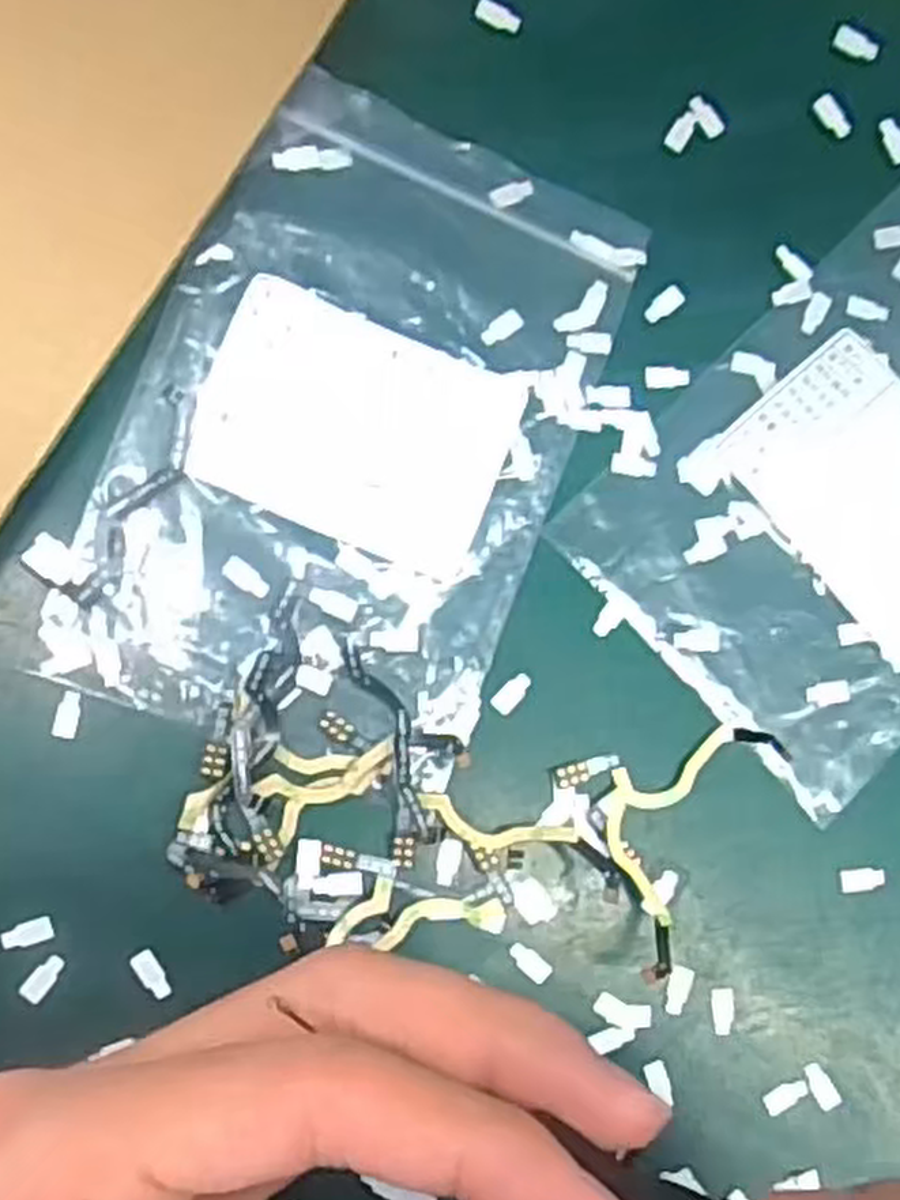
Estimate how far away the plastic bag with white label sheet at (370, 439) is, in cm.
24.9
